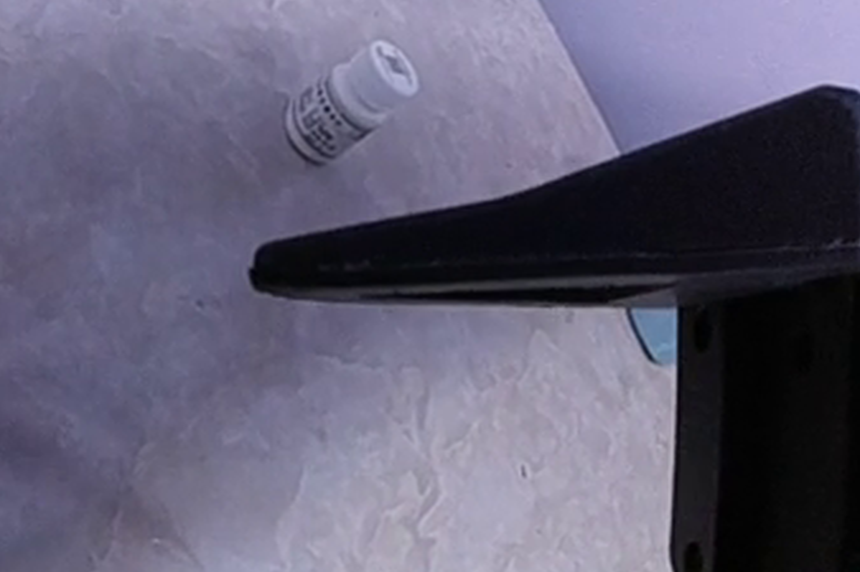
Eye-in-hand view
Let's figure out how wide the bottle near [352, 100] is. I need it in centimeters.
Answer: 2.6 centimeters.
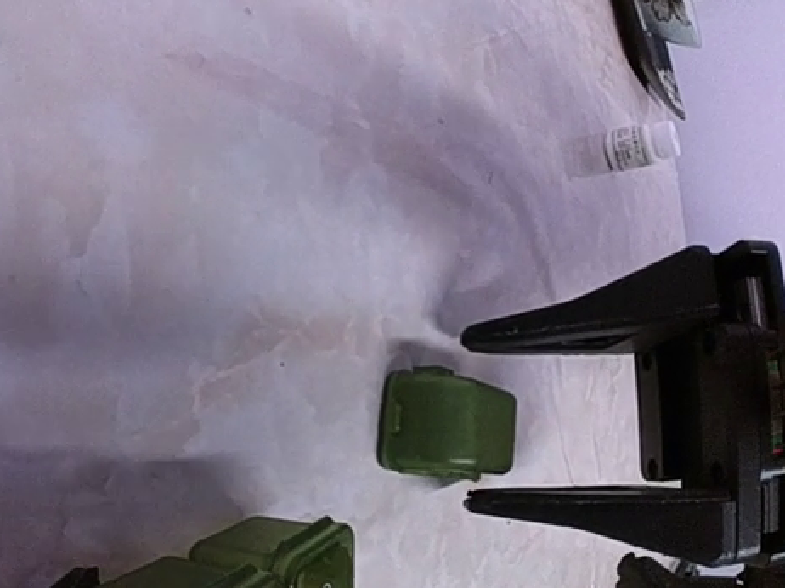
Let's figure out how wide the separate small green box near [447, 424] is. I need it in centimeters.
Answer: 2.9 centimeters.
